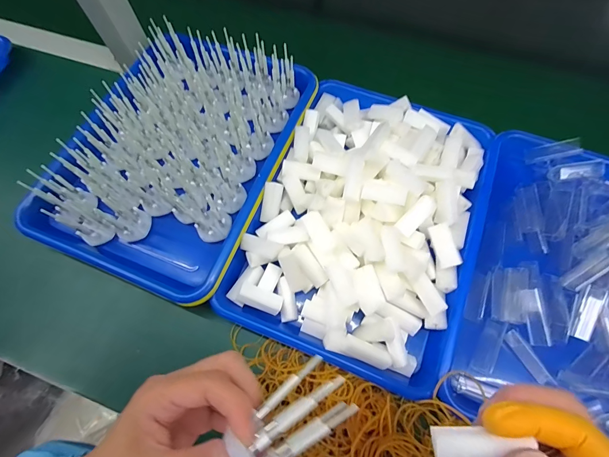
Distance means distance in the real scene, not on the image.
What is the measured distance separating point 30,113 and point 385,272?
0.640 m

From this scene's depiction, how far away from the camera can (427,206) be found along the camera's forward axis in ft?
1.086

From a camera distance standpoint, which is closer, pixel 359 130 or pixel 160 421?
pixel 160 421

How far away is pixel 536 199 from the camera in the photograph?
36.3 centimetres

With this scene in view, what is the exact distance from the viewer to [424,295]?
31.7 cm

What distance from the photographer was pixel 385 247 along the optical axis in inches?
12.62

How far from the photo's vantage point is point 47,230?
36.9 cm

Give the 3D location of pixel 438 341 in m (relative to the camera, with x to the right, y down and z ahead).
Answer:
(0.133, 0.113, 0.321)

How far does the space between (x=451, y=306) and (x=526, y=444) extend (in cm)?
18.1

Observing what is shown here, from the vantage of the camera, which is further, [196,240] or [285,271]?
[196,240]

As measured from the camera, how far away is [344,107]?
1.346 feet

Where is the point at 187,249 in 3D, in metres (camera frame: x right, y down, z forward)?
(-0.132, 0.024, 0.363)

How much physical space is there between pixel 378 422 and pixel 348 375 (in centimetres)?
4.5

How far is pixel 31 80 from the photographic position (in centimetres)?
51.5

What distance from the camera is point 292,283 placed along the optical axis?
333mm

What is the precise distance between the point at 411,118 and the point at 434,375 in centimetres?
28.9

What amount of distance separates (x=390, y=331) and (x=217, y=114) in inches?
12.64

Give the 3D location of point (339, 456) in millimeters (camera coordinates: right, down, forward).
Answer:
(32, 204, 287)

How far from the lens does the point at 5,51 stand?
1.577 ft

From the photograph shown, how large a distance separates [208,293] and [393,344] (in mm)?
186

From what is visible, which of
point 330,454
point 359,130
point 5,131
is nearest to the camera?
point 330,454

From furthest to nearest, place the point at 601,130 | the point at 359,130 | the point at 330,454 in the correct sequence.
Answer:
the point at 601,130 > the point at 359,130 > the point at 330,454

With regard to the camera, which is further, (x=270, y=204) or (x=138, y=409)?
(x=270, y=204)
